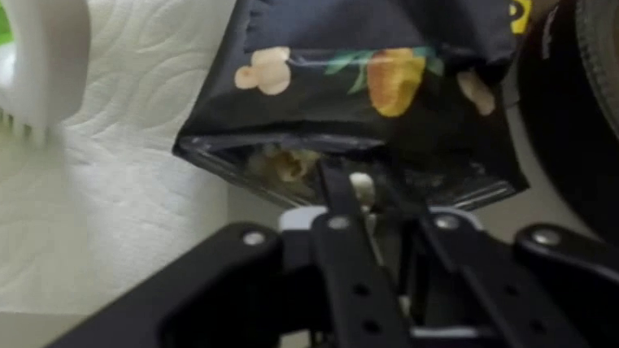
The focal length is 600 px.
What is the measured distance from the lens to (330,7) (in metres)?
0.179

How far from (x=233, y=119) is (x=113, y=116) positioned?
0.046m

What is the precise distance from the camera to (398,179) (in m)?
0.155

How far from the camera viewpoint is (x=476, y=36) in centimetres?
17.5

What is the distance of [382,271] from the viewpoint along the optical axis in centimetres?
10.6

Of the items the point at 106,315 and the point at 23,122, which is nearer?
the point at 106,315

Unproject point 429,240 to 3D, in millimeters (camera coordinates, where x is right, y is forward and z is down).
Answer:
(24, 125, 13)

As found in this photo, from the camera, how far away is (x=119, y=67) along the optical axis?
187 mm

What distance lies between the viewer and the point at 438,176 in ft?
0.563

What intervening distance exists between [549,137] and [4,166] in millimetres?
223

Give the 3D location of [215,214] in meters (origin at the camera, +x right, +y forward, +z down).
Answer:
(-0.031, 0.194, 0.013)

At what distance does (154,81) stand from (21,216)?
59 mm

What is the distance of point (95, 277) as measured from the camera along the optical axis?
16.7 cm

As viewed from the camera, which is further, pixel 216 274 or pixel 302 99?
pixel 302 99

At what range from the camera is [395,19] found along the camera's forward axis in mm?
176

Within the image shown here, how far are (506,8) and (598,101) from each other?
96mm

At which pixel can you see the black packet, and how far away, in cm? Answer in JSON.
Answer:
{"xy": [365, 23], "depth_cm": 17.6}

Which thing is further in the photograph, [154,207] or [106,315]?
[154,207]
